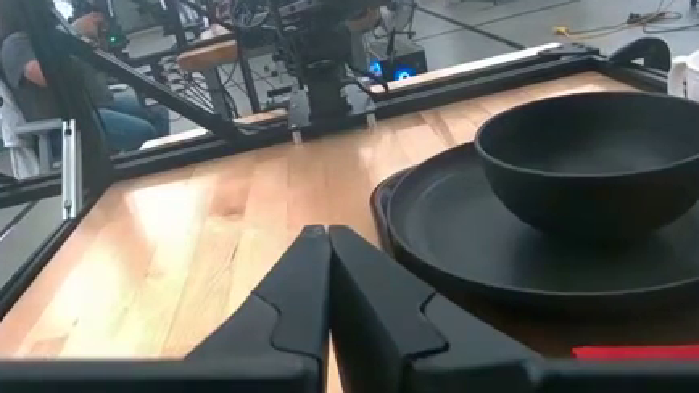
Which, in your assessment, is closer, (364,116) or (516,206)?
(516,206)

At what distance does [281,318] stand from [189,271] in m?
0.44

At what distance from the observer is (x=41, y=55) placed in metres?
0.65

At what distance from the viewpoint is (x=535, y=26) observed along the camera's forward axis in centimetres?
460.4

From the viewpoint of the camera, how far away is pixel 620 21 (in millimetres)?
4275

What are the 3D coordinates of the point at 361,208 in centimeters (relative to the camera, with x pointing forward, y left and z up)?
(52.2, -1.0, -1.1)

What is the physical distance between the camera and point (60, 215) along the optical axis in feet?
2.23

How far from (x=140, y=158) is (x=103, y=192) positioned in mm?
85

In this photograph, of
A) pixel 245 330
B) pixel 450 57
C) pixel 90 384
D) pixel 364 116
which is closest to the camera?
pixel 90 384

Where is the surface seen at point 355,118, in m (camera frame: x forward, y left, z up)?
(0.732, -0.005, 0.110)

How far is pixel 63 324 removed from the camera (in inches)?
17.20

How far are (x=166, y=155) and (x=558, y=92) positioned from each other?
54.5 cm

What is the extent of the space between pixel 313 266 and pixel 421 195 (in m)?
0.39

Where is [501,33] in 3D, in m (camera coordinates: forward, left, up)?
(4.649, -1.309, 1.431)

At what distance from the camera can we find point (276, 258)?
1.536 ft

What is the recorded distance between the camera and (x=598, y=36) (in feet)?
13.63

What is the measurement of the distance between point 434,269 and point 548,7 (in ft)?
17.83

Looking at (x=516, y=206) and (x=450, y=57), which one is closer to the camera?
(x=516, y=206)

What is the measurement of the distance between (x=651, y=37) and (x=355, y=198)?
44.4cm

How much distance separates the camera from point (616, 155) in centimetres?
41.7

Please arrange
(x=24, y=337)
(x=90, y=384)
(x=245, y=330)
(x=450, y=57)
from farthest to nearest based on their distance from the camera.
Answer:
(x=450, y=57) → (x=24, y=337) → (x=245, y=330) → (x=90, y=384)

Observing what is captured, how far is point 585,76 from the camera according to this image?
728 mm
